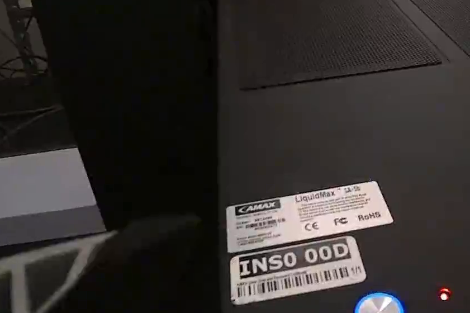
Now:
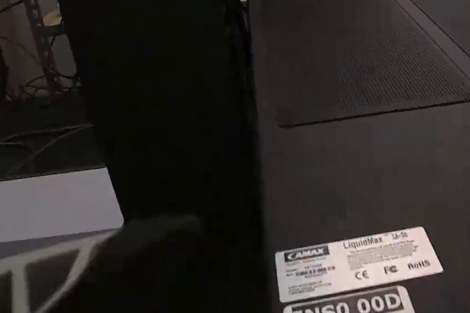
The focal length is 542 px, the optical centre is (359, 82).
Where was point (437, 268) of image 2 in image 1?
[387, 219]
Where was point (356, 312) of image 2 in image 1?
[303, 261]
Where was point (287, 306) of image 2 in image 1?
[234, 256]
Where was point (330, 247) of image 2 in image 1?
[281, 201]
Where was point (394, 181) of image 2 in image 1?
[351, 139]
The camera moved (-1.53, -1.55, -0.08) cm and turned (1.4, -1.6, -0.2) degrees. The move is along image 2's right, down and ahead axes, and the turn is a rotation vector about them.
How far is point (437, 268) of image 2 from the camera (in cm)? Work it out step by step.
Same point in image 1: (387, 219)
Lens distortion: small
Corrected for the turn = (387, 219) rotated by (-1.4, 1.6, 0.2) degrees = (402, 234)
Disparity in x = 402 − 437 = -35 px
Pixels from centre = 402 − 359 = 43 px
Depth = (focal length × move right − pixels from centre × move ahead) / disparity = (542 × (-1.53) − 43 × (-0.08)) / (-35) = (-829.26 − (-3.44)) / (-35) = -825.82 / (-35) = 23.6 cm
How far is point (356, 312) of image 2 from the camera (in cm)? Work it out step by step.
Same point in image 1: (303, 261)
Lens distortion: too large to triangulate
Depth ≈ 21.3 cm
